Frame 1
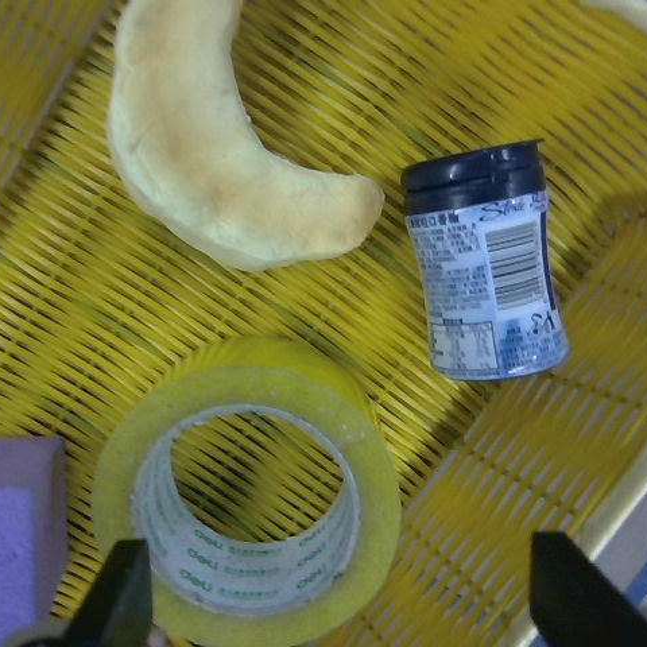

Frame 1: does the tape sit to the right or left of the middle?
Left.
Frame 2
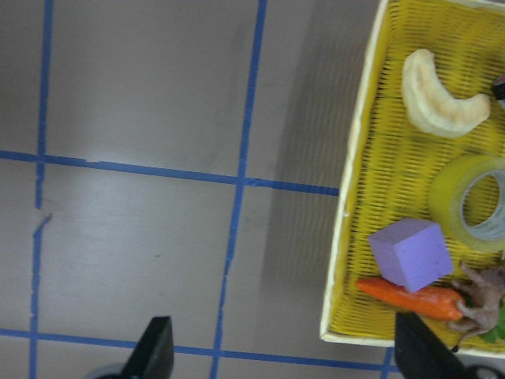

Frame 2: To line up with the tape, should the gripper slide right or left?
Right.
